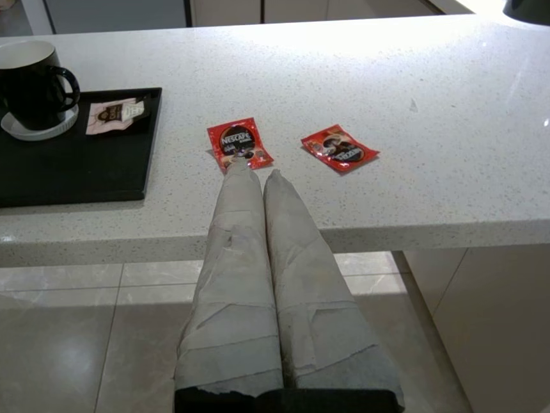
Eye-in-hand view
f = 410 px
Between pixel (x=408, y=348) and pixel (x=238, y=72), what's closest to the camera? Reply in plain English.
The nearer one is pixel (x=238, y=72).
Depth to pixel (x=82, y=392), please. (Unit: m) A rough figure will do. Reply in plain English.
I'd say 1.1m.
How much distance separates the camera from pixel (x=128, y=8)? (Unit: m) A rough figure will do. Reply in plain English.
1.8m, roughly.
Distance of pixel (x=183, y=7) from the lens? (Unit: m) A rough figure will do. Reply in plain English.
Pixel (x=183, y=7) sits about 1.9m away.
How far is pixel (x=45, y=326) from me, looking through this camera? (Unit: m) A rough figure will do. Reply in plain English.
1.2m from the camera.
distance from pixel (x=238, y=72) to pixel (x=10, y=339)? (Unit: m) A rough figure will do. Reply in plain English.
It's about 1.1m.
